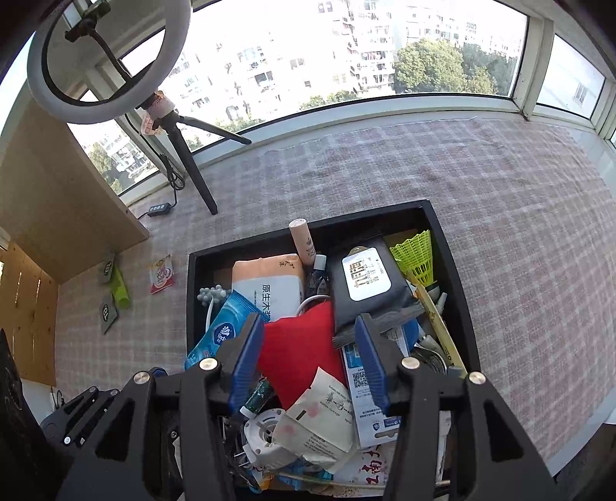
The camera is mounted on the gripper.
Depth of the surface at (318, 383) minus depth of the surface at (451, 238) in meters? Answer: -0.114 metres
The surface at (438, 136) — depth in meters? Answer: 0.344 metres
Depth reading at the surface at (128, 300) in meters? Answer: 0.336 metres
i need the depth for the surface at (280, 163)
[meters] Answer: 0.384 metres
